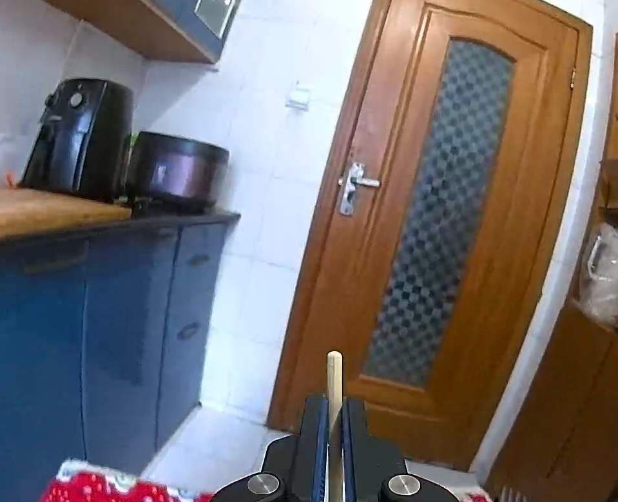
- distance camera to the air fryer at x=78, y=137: 0.757 m
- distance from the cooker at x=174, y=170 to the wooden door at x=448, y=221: 0.899 m
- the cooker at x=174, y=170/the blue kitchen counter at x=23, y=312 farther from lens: the cooker
